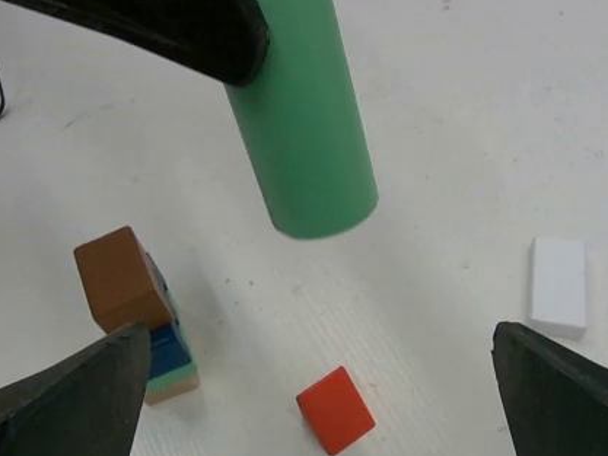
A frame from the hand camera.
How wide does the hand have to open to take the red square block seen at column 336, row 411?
0.029 meters
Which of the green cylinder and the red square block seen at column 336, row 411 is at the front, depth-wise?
the green cylinder
